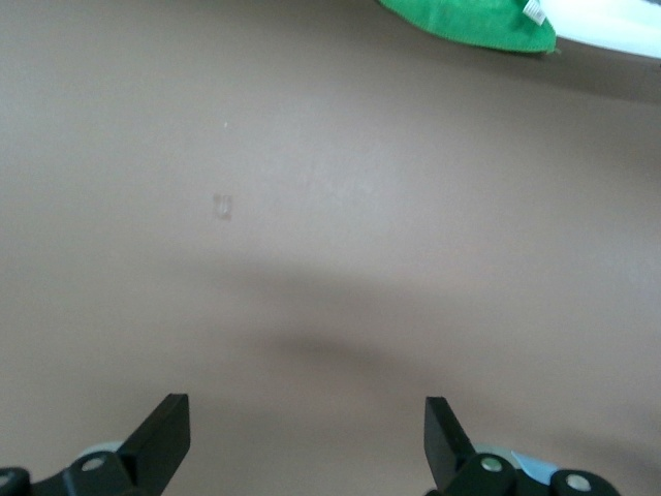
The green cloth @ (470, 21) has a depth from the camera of 0.425 m.
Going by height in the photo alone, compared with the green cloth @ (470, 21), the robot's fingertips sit lower.
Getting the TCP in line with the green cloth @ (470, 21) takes 0.156 m right and 0.286 m up.
